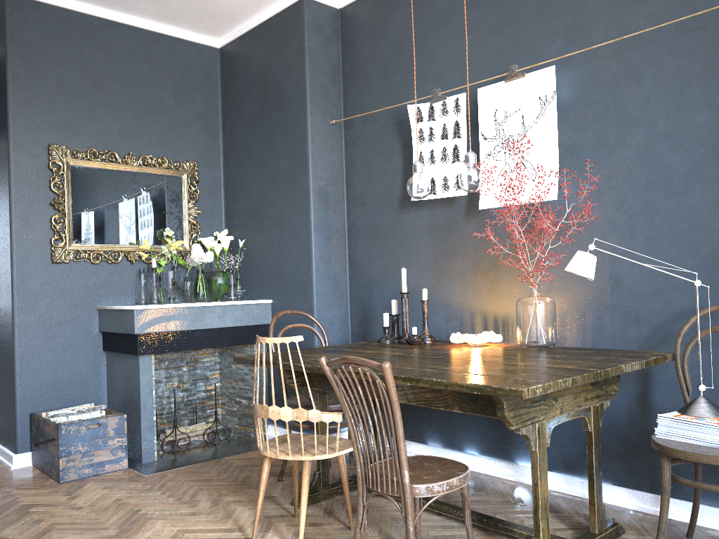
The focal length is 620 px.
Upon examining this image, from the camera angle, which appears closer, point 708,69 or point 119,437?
point 708,69

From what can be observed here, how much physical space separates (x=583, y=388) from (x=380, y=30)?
8.76ft

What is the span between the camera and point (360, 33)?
4116mm

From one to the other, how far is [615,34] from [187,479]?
3.14m

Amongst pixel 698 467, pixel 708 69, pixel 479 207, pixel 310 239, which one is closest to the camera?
pixel 698 467

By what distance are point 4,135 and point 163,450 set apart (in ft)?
7.36

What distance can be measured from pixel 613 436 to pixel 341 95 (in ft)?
9.00

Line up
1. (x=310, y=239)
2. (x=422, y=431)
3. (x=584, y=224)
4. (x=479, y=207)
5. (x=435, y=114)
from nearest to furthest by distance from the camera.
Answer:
(x=584, y=224)
(x=479, y=207)
(x=435, y=114)
(x=422, y=431)
(x=310, y=239)

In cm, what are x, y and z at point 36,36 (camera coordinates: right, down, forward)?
(-207, -156, 399)

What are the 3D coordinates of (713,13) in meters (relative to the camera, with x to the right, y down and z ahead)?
(1.45, -1.09, 2.54)

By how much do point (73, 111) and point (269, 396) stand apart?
2.33 metres

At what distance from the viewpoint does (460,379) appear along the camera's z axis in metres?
2.02

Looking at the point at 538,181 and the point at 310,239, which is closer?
the point at 538,181

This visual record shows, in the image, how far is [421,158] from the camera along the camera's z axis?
11.8 feet

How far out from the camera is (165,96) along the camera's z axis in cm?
457

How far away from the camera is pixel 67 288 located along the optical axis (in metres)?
4.07

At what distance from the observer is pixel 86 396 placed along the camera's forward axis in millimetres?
4123

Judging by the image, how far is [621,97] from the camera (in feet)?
9.29

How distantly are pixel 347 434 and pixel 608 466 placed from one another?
1.78 meters

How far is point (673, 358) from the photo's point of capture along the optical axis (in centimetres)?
251

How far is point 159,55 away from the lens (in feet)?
14.9

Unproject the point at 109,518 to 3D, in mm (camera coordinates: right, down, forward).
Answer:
(-1157, 1111, 2887)

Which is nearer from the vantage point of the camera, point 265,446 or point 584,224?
point 265,446
